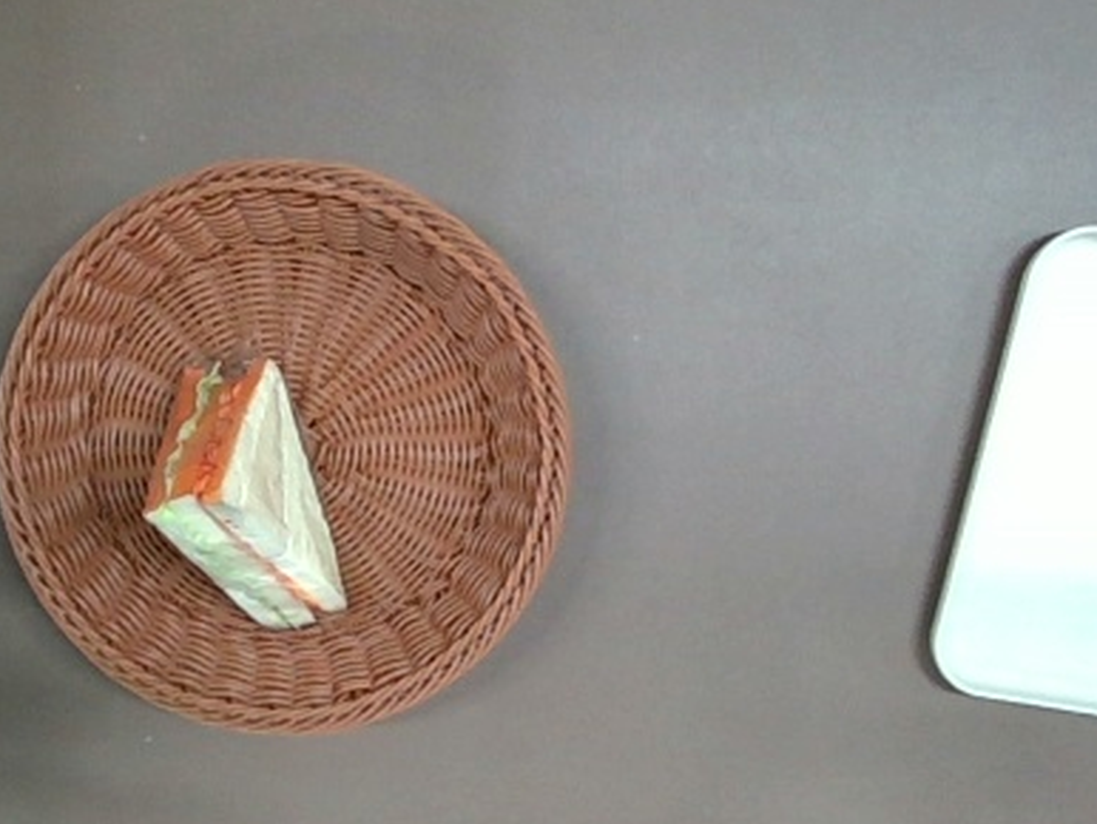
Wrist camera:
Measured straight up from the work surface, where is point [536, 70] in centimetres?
It's 0.0cm up.
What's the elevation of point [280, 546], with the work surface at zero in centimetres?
Its height is 9.0cm.
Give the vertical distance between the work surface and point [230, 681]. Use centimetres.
It's 3.7cm up.
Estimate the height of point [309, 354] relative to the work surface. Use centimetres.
It's 1.7cm up.
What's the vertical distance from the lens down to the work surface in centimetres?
The camera is at 60.8cm.
